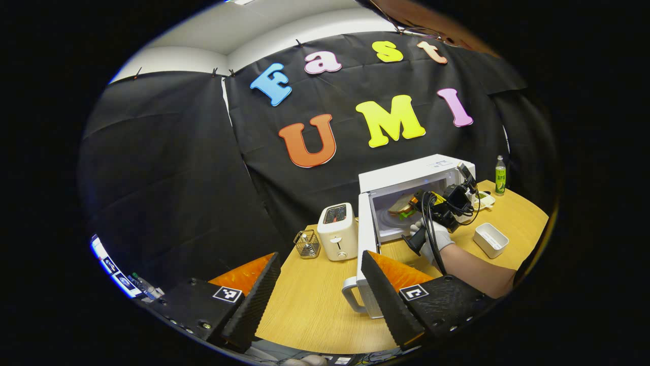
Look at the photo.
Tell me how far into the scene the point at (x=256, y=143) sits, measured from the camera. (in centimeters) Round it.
That's 83 cm.

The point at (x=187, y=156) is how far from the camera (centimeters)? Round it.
55 cm, roughly.

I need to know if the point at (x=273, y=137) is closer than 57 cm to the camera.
no

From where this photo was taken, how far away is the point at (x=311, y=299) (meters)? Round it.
Around 0.35 m.

